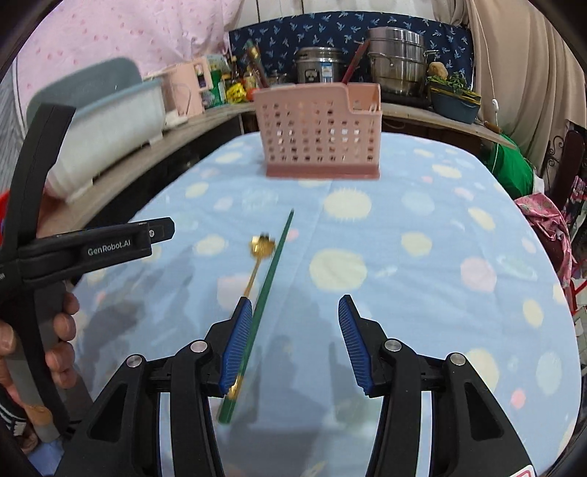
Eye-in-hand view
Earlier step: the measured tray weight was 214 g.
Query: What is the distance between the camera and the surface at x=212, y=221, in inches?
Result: 11.4 in
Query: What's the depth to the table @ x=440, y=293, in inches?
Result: 6.8 in
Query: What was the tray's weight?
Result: The tray's weight was 214 g.
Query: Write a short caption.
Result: A hand-held gripper reaches over a polka-dot tabletop with two slender items on it.
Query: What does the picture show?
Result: A black gripper is held over a table with a light blue polka-dot cover, on which lie a thin dark green stick and a wooden-handled utensil, with a pinkish-brown block and metal pots further back.
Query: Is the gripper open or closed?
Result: The gripper is open.
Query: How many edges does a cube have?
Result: A cube has 12 edges.
